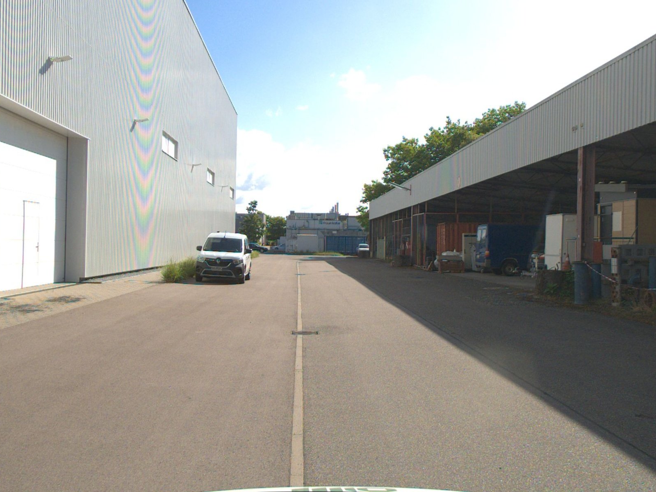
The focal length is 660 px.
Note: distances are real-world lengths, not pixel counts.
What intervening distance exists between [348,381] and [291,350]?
2601 mm

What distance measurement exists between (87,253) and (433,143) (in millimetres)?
60463

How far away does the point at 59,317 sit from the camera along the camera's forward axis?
12194 millimetres

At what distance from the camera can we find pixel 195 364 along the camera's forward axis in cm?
845

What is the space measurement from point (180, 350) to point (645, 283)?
12.1 metres

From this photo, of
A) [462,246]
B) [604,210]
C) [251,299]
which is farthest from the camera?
[462,246]

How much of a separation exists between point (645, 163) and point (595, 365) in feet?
80.7

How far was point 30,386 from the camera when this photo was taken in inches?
265

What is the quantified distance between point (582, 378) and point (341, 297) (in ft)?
39.4

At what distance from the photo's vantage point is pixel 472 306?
52.8 feet

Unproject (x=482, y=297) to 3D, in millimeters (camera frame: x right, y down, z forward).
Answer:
(4324, 1366, 18660)

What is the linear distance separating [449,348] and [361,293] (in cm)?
1072

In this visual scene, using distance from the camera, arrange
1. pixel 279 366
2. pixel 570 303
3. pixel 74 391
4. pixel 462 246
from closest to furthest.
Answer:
pixel 74 391
pixel 279 366
pixel 570 303
pixel 462 246

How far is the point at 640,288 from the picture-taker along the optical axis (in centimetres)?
1649

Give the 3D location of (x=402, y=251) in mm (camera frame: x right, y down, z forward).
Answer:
(5758, 382, 51241)

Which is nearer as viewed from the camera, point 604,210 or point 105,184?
point 604,210

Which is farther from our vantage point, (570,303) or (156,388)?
(570,303)

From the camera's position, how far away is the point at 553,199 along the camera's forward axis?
48.9 m

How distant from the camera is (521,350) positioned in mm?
9446

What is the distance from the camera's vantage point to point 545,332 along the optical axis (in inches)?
440

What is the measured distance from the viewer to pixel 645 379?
24.2 ft

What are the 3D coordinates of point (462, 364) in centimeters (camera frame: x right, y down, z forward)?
(171, 143, 846)

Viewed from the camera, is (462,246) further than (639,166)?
Yes
